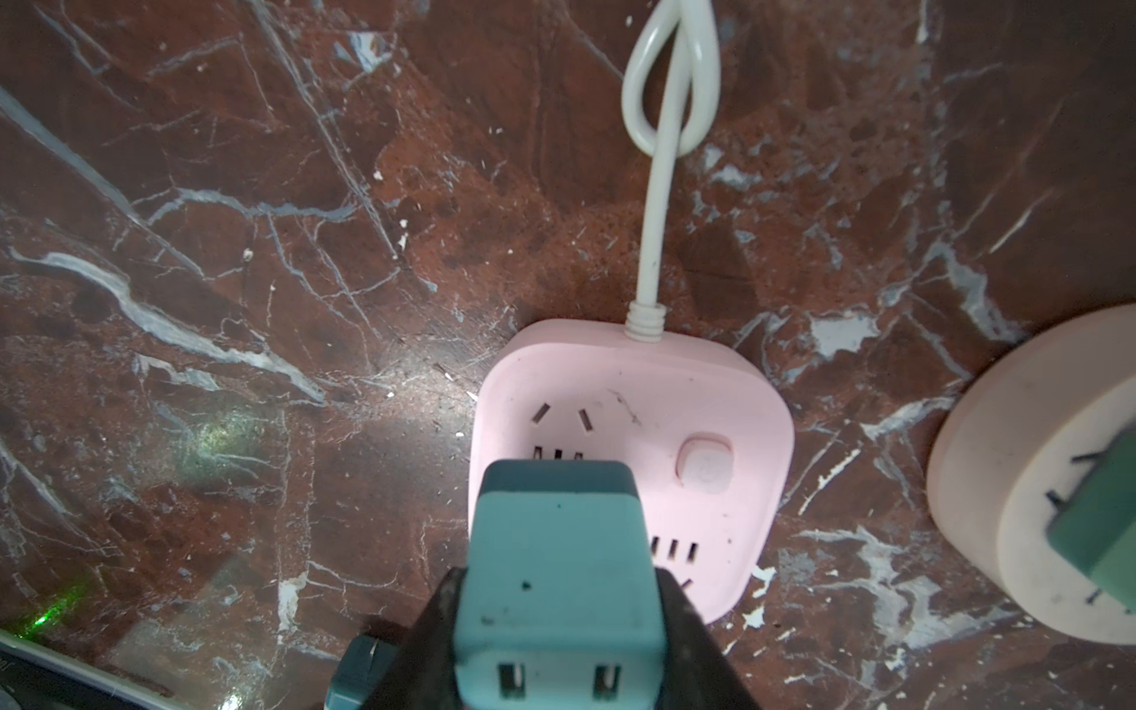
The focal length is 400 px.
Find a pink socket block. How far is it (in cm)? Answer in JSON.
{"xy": [586, 393], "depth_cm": 11.9}
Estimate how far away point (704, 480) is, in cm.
12.0
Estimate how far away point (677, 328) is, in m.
0.140
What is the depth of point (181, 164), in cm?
13.7
